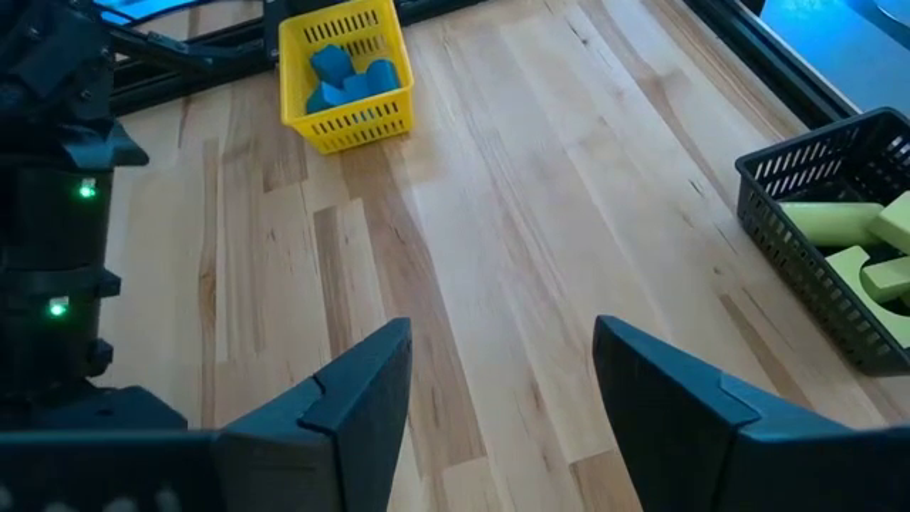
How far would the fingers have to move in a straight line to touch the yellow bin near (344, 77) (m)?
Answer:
0.425 meters
